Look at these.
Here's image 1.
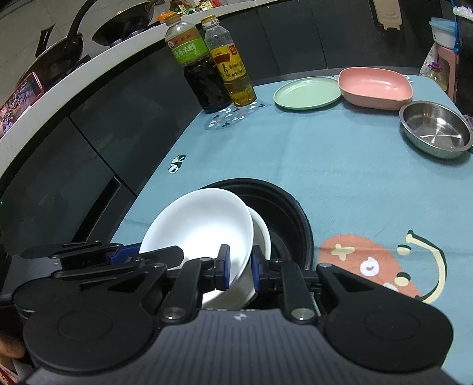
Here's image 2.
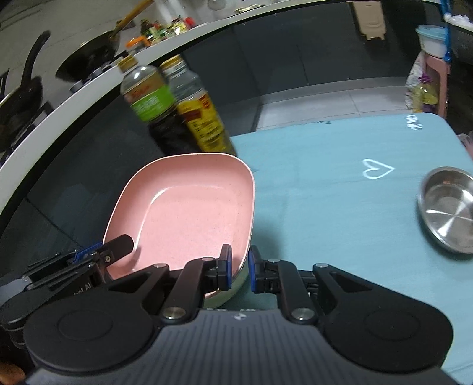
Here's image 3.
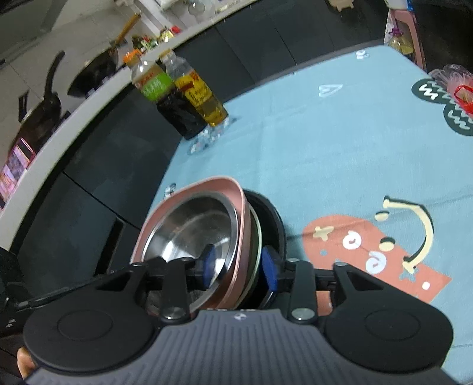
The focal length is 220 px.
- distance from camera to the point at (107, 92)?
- 481 millimeters
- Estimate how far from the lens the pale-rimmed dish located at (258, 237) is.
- 144 millimeters
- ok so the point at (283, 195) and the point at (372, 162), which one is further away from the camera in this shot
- the point at (283, 195)
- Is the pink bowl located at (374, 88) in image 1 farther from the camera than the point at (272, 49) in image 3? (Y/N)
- N
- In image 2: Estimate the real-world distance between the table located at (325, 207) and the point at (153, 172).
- 206 millimeters
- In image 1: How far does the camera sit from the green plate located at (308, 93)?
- 387 millimeters
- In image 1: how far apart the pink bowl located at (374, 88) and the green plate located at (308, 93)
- 137 millimeters
